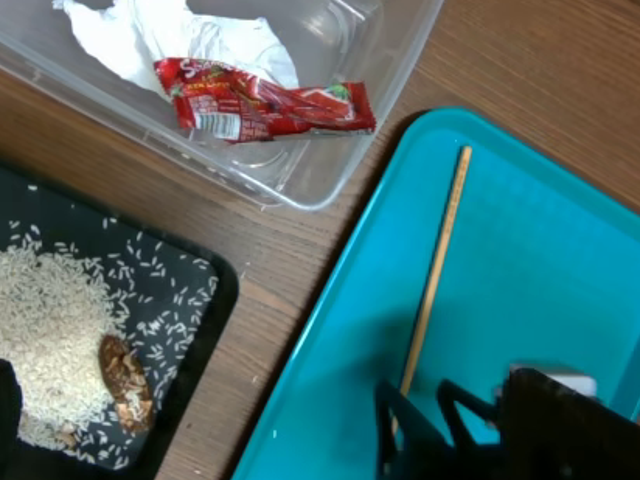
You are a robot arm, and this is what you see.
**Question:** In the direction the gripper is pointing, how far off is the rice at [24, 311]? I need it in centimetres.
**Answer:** 20.9 centimetres

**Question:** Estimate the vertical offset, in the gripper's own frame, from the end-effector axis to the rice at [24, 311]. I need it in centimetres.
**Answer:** down by 14.4 centimetres

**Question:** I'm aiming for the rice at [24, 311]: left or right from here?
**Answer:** left

